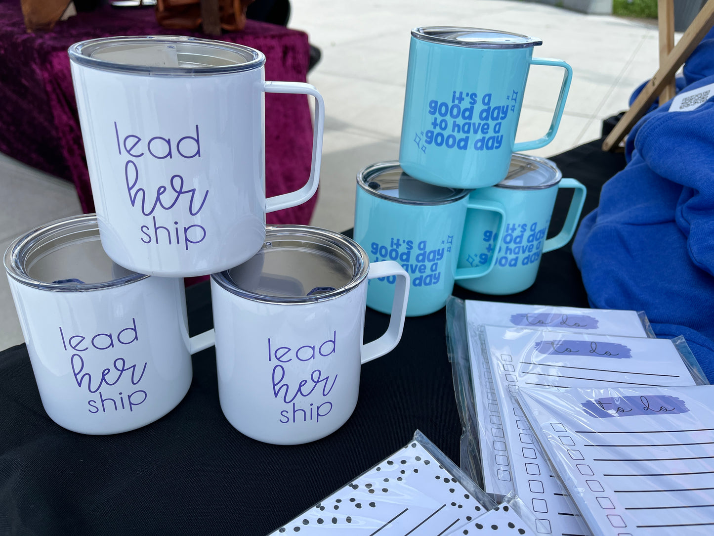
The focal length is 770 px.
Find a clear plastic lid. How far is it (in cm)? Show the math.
Pixel: (165, 56)
Edges: (69, 53), (265, 59)
Size in the image = √((265 - 69)² + (59 - 53)²) = 196 px
Physical size ≈ 9.7 cm
Distance = focal length · physical size / size in the image = 770 · 9.7 / 196 = 38.1 cm
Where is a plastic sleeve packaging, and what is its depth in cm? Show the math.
Pixel: (463, 387)
Edges: (452, 296), (476, 481)
Size in the image = √((476 - 452)² + (481 - 296)²) = 187 px
Physical size ≈ 10.8 cm
Distance = focal length · physical size / size in the image = 770 · 10.8 / 187 = 44.5 cm
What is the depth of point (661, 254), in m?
0.50
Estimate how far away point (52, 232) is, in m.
0.40
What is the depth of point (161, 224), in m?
0.36
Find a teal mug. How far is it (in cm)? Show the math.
Pixel: (468, 104)
Edges: (435, 184), (497, 30)
Size in the image = √((497 - 435)² + (184 - 30)²) = 166 px
Physical size ≈ 9.9 cm
Distance = focal length · physical size / size in the image = 770 · 9.9 / 166 = 45.9 cm
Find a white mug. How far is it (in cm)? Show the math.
Pixel: (181, 149)
Edges: (144, 38), (217, 269)
Size in the image = √((217 - 144)² + (269 - 38)²) = 242 px
Physical size ≈ 11.2 cm
Distance = focal length · physical size / size in the image = 770 · 11.2 / 242 = 35.6 cm
